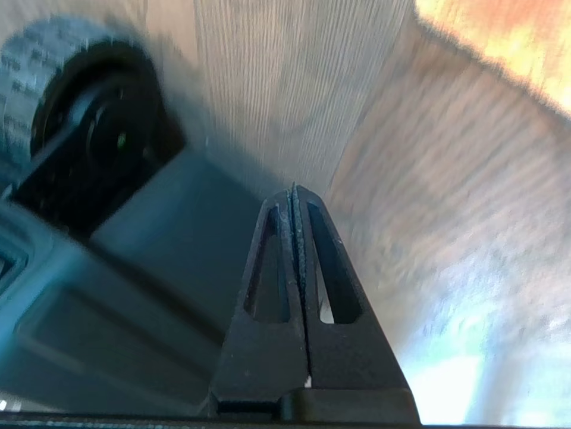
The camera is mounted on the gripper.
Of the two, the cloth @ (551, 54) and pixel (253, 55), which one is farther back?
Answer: pixel (253, 55)
